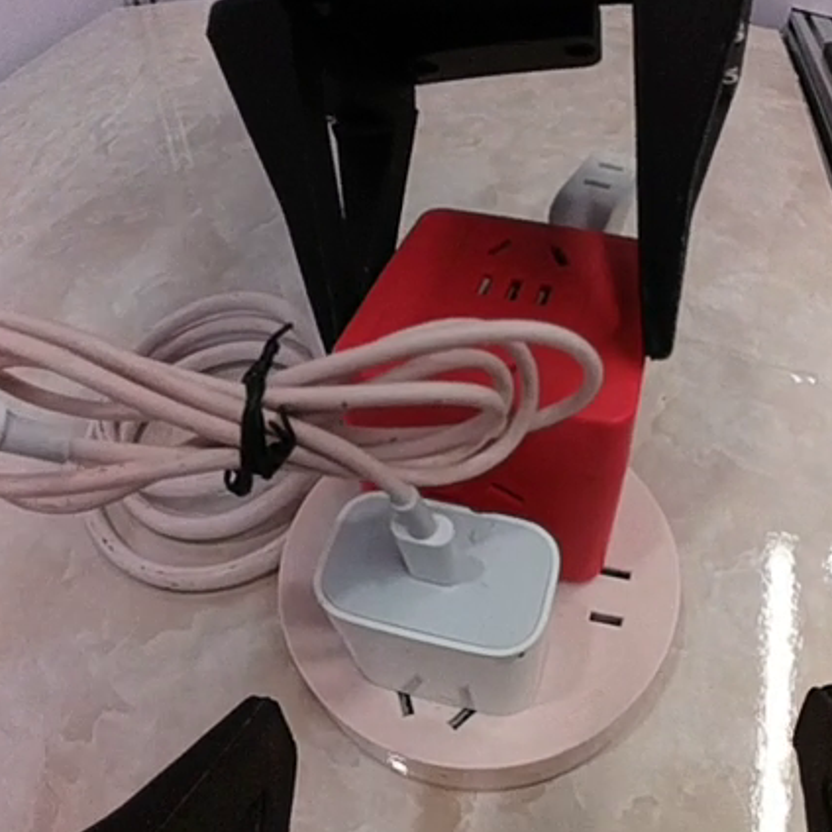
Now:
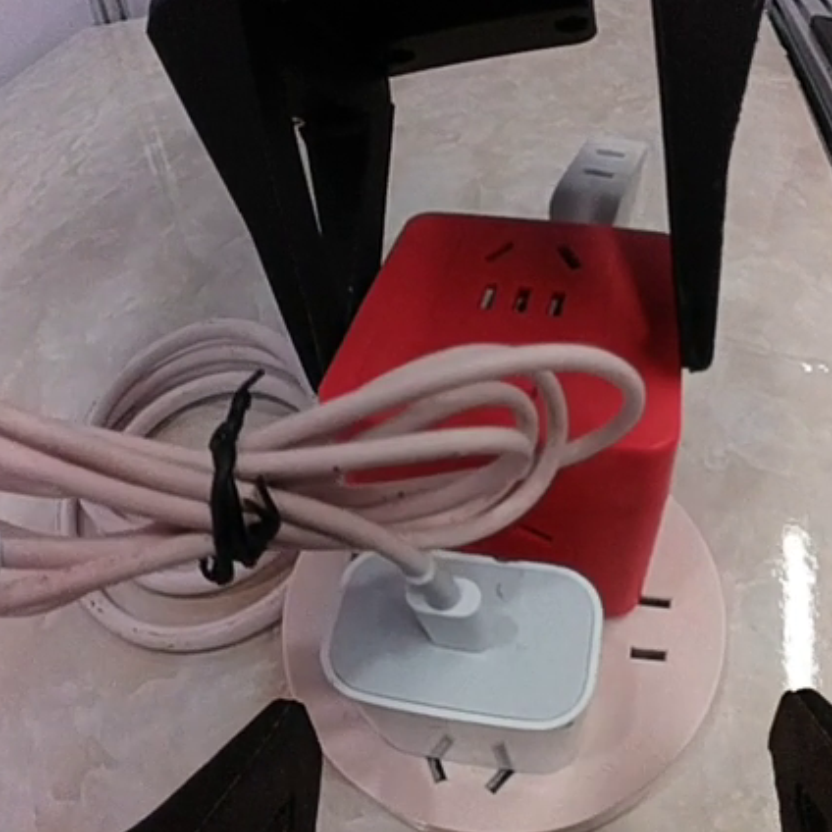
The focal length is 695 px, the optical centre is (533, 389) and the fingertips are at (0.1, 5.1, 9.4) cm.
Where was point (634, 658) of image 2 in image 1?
[593, 621]
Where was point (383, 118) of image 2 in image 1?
[407, 122]
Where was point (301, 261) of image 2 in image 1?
[325, 241]
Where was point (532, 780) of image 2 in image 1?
[491, 720]
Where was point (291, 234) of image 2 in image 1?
[319, 217]
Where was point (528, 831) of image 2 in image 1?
[482, 766]
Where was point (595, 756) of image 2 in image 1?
[550, 705]
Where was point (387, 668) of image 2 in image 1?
[369, 593]
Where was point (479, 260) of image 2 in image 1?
[481, 253]
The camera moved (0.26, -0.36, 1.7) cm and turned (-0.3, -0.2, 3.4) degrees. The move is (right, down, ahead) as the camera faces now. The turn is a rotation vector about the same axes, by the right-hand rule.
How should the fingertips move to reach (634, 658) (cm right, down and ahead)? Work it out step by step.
Match in image 1: (593, 621)
Lens distortion: too large to triangulate
Depth by eye ~ 14.3 cm
Right of the camera ~ 2.2 cm
Down from the camera ~ 5.9 cm
Offset = (right, down, depth) - fingertips = (2.2, 5.9, 14.3) - (0.1, 5.1, 9.4) = (2.1, 0.8, 4.9) cm
Would closing now pinch that exact spot? no
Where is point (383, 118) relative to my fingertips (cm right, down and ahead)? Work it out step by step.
Match in image 1: (407, 122)
Lens distortion: too large to triangulate
Depth by eye ~ 15.0 cm
Right of the camera ~ -3.5 cm
Down from the camera ~ -6.3 cm
Offset = (right, down, depth) - fingertips = (-3.5, -6.3, 15.0) - (0.1, 5.1, 9.4) = (-3.6, -11.4, 5.6) cm
Would closing now pinch that exact spot? no
